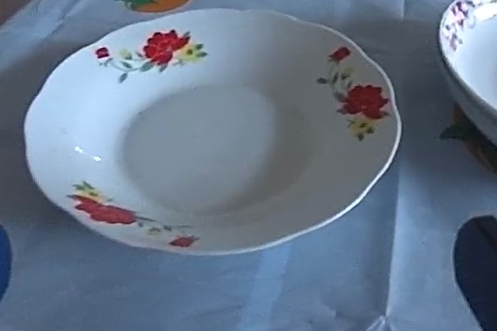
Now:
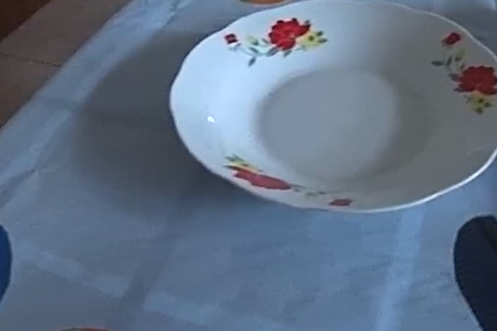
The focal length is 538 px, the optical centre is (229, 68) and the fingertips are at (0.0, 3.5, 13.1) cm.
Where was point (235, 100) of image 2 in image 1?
[99, 120]
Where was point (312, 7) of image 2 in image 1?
[195, 18]
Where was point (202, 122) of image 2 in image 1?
[56, 146]
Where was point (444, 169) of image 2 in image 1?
[317, 202]
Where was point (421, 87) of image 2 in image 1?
[303, 107]
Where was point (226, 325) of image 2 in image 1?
out of view
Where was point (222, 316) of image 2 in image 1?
out of view
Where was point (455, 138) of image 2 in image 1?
[333, 166]
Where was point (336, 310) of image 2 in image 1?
out of view
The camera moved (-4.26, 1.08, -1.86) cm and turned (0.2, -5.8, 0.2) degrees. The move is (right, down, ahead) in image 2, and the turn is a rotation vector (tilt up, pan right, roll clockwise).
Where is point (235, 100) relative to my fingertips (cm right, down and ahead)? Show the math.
In image 1: (99, 120)
Lens distortion: small
Without the rotation = (99, 120) rotated by (-0.2, 5.8, -0.2) degrees = (156, 121)
Shift in x = 156 - 235 = -79 px
Pixels from centre = 156 - 229 = -73 px
Depth = (focal length · move right - pixels from centre · move ahead) / shift = (538 · (-4.26) - (-73) · (-1.86)) / (-79) = (-2291.88 - 135.78) / (-79) = -2427.66 / (-79) = 30.7 cm
Right of the camera = (x - centre x) · depth / focal length = (235 - 229) · 30.7 / 538 = 0.3 cm
Down from the camera = (y - centre y) · depth / focal length = (100 - 68) · 30.7 / 538 = 1.8 cm
From the fingertips = (right, down, depth) - fingertips = (0.3, 1.8, 30.7) - (0.0, 3.5, 13.1) = (0.3, -1.7, 17.6) cm
Between the fingers? no
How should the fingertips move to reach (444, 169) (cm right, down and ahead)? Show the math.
In image 1: (317, 202)
Lens distortion: too large to triangulate
Depth by eye ≈ 23.0 cm
Right of the camera ≈ 9.9 cm
Down from the camera ≈ 4.6 cm
From the fingertips = (right, down, depth) - fingertips = (9.9, 4.6, 23.0) - (0.0, 3.5, 13.1) = (9.9, 1.1, 9.9) cm
Between the fingers? no
